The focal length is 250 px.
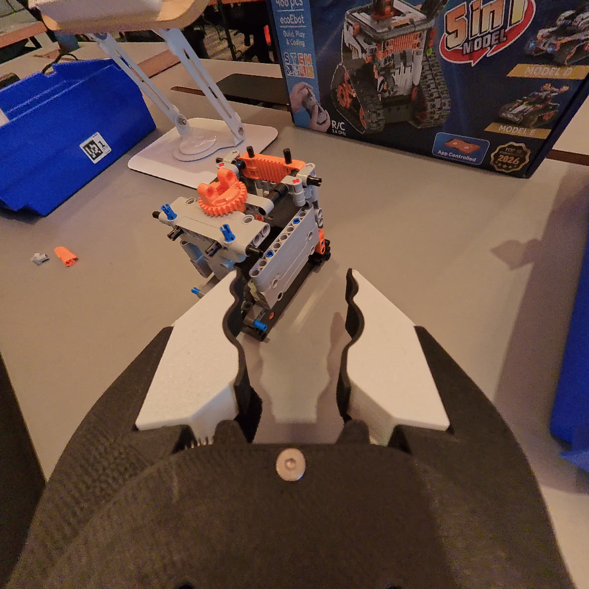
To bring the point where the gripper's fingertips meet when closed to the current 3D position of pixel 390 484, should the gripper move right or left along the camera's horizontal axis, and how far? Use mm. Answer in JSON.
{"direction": "right", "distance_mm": 18}

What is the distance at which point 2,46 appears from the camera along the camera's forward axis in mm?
1170

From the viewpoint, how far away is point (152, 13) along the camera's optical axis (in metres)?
0.215

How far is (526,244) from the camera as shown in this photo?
0.683ft

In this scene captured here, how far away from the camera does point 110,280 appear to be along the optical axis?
27.3cm

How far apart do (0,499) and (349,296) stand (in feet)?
0.822

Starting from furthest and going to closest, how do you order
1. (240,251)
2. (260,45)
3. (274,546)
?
1. (260,45)
2. (240,251)
3. (274,546)

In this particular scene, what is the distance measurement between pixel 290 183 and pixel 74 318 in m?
0.262

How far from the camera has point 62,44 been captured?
3.529 feet

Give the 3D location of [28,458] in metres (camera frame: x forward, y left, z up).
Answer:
(0.180, 0.194, -0.119)

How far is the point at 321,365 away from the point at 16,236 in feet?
1.555

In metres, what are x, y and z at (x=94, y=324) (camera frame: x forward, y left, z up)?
(0.243, 0.197, -0.029)

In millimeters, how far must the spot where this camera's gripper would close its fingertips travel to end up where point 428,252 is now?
139

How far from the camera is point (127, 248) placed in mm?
299

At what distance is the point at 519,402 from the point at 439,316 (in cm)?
6.8

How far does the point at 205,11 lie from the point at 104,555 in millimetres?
2911

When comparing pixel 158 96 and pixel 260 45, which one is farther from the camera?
pixel 260 45

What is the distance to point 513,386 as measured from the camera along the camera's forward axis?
156mm

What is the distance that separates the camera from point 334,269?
0.229 meters

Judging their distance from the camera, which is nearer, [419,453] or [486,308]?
[419,453]

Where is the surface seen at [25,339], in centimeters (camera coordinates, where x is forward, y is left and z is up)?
(24.7, 26.9, -4.5)

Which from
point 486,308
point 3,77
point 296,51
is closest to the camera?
point 486,308

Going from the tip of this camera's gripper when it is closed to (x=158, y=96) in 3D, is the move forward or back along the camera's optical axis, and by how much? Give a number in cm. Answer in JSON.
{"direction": "forward", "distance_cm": 23.6}

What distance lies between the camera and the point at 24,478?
0.168 metres

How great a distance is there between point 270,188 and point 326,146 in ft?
0.706

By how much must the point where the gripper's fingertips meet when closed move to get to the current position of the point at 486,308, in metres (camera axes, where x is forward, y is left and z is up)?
(0.033, -0.144, -0.025)
